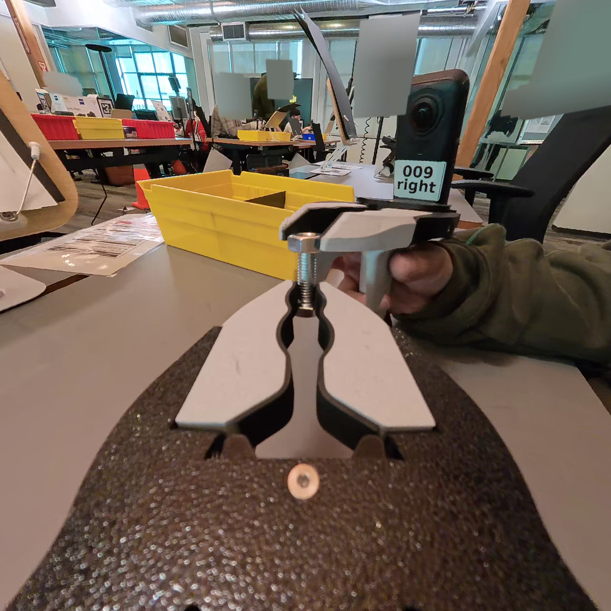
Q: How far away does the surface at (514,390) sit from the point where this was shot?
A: 22.6 centimeters
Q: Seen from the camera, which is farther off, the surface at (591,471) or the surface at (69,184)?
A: the surface at (69,184)
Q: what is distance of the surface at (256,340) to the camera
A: 8.8 centimeters
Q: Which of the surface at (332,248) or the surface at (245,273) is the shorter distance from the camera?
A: the surface at (332,248)
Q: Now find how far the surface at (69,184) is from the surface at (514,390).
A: 50.0 centimeters
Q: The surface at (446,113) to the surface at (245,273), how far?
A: 29.1 centimeters
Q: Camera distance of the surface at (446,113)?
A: 17.6 centimeters
